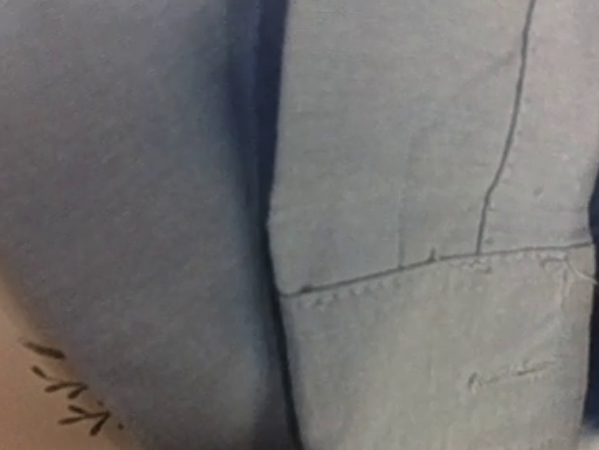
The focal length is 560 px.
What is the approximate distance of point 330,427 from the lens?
9.2 centimetres

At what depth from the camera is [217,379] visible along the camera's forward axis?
84 millimetres

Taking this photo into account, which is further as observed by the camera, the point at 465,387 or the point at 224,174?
the point at 465,387

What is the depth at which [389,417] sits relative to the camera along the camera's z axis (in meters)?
0.096

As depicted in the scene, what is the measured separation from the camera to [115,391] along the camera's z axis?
80mm

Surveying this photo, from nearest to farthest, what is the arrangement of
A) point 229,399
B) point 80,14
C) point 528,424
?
point 80,14 < point 229,399 < point 528,424

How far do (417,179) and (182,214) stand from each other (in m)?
0.037

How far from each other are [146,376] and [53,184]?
0.031 metres

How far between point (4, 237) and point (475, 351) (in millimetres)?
83

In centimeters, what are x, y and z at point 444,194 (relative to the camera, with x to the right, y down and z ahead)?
(2.4, -0.5, 9.1)

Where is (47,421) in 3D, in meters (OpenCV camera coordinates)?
(-0.041, 0.031, 0.081)

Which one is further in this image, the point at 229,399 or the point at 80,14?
the point at 229,399

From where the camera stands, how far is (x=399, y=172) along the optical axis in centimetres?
8.7

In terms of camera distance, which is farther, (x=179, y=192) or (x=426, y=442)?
(x=426, y=442)

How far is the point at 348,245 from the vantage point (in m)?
0.086

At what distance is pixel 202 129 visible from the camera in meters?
0.075

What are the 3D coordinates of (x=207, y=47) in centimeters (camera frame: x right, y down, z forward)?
(-1.3, -2.4, 7.3)

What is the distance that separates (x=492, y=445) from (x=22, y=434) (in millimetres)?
91

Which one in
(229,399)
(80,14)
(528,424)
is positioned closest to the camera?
(80,14)

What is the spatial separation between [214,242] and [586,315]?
8.5 cm

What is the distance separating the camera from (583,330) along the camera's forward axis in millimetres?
114

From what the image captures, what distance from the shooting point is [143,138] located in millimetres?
72
